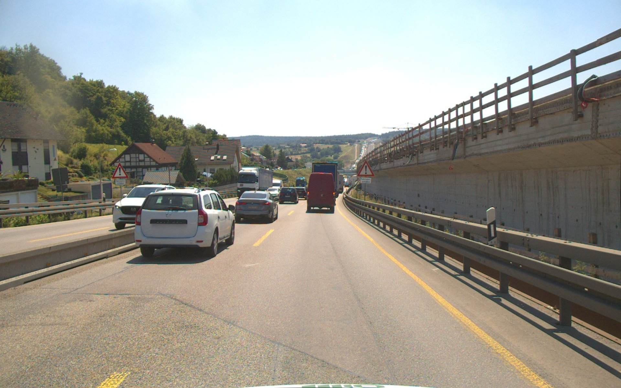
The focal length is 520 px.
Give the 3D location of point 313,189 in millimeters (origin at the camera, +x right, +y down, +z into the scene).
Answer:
(-171, -57, 35775)

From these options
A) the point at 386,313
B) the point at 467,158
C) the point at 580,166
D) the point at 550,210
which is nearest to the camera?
the point at 386,313

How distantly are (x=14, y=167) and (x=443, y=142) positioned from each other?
59.4m

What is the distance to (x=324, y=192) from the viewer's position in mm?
35731

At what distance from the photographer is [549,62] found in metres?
14.5

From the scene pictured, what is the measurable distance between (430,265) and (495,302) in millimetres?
3717

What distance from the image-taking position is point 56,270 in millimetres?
9245

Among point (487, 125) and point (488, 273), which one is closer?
point (488, 273)

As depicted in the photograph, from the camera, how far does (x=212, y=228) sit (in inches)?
455

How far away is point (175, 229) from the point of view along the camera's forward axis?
10.9 meters

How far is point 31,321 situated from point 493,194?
63.5ft

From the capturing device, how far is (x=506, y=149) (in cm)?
1791

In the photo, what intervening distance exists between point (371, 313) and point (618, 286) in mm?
2868

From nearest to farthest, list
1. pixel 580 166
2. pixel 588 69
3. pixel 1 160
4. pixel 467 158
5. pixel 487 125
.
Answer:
pixel 588 69, pixel 580 166, pixel 487 125, pixel 467 158, pixel 1 160

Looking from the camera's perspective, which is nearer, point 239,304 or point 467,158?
point 239,304

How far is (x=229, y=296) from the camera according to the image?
24.6ft

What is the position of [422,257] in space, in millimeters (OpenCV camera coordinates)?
(2523, 1497, 12298)

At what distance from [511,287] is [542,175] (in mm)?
10537

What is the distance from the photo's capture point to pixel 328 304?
7.06 meters

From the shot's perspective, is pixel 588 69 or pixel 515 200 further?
pixel 515 200

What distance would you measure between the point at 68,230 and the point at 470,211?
1771 cm

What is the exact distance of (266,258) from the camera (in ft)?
38.5

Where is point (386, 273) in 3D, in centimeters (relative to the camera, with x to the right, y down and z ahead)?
(131, 146, 969)
